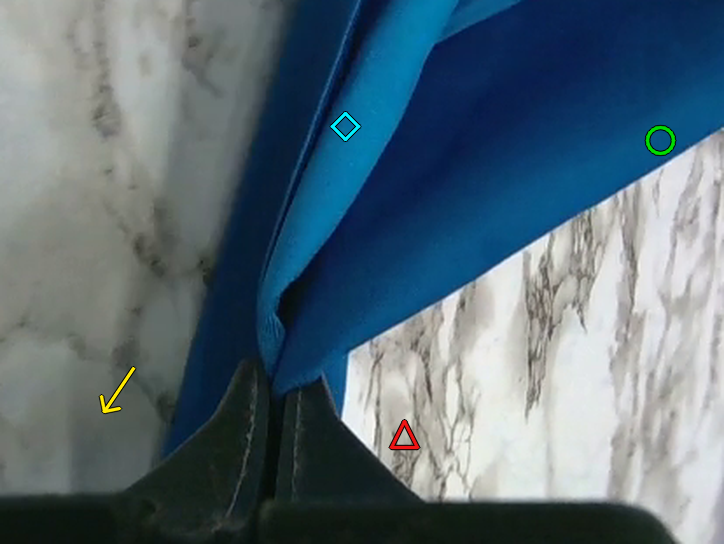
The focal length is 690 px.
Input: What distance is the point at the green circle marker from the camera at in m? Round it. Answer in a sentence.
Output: The point at the green circle marker appears at a camera distance of 0.15m.
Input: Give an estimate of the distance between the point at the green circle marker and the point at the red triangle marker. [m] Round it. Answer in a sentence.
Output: The distance of the point at the green circle marker from the point at the red triangle marker is about 0.14m.
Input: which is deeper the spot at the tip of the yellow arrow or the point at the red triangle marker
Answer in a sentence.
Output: Seen from the camera, of the spot at the tip of the yellow arrow and the point at the red triangle marker the further one is the point at the red triangle marker.
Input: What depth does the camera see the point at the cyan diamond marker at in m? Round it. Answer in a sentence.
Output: The estimated depth of the point at the cyan diamond marker from the camera is 0.14m.
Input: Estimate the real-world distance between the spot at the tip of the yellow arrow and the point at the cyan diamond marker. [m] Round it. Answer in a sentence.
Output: The segment joining the spot at the tip of the yellow arrow and the point at the cyan diamond marker has a length of 0.09m.
